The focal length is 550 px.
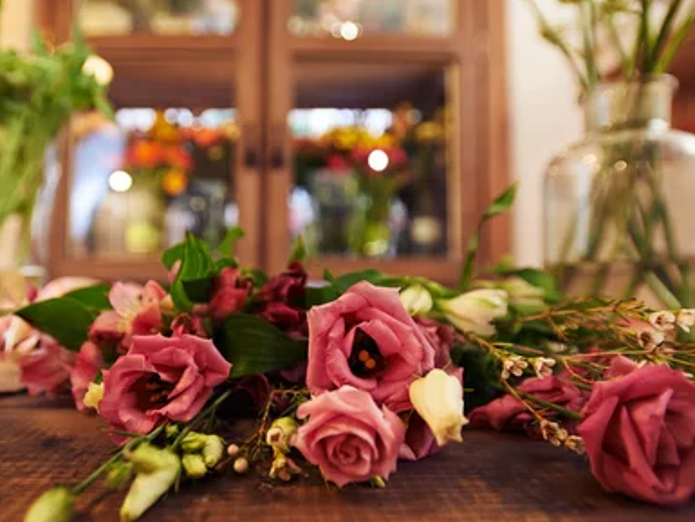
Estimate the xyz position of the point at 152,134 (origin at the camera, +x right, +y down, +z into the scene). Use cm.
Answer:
(-60, -39, 163)

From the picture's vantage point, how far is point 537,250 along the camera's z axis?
5.41 ft

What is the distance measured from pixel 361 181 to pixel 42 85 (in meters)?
1.06

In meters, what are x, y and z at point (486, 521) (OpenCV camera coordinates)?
(0.05, 0.10, 0.22)

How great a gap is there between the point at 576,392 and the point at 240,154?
1.31 metres

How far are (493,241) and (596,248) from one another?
979 millimetres

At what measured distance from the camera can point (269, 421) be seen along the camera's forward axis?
35cm

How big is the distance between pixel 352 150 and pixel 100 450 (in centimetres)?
144

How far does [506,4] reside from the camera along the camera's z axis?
167 cm

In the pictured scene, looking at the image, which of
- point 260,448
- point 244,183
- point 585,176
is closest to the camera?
point 260,448

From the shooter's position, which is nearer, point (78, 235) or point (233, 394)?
point (233, 394)

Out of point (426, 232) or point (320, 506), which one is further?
point (426, 232)

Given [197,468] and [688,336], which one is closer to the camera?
[197,468]

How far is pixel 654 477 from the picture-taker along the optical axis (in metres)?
0.24

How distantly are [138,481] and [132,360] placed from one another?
81mm

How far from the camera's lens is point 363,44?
157cm

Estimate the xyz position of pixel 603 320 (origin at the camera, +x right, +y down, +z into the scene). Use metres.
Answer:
(0.14, 0.03, 0.33)

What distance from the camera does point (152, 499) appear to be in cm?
21

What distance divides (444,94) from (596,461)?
1563 millimetres

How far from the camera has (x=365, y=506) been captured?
0.23 metres

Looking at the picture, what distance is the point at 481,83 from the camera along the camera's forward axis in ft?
5.43

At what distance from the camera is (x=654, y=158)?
2.17ft

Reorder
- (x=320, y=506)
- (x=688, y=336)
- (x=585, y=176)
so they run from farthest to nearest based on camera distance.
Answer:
(x=585, y=176) > (x=688, y=336) > (x=320, y=506)
